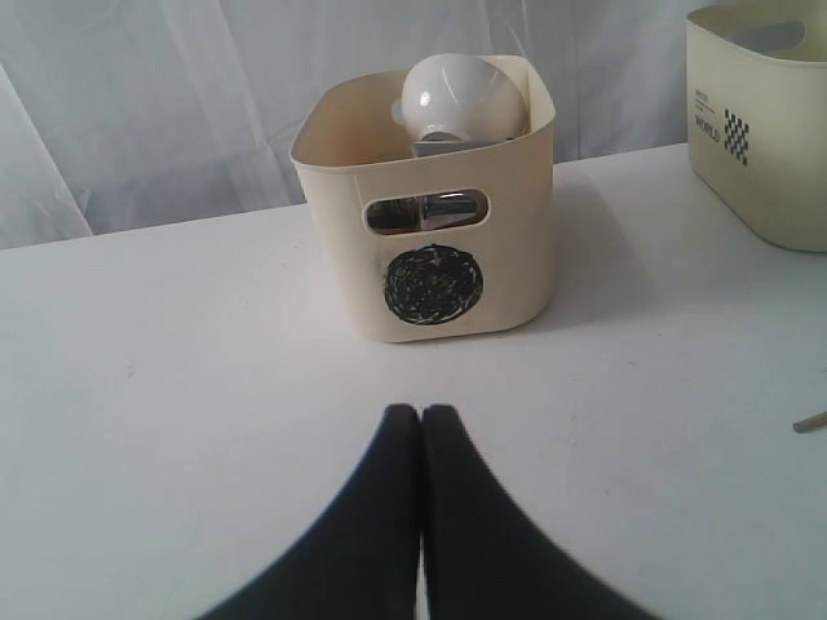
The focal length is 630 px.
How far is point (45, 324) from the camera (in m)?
0.581
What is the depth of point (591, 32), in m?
0.700
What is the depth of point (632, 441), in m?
0.347
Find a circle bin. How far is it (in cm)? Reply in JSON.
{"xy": [481, 277], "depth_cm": 42.0}
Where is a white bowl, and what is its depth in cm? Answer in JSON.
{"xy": [458, 97], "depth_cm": 50.8}
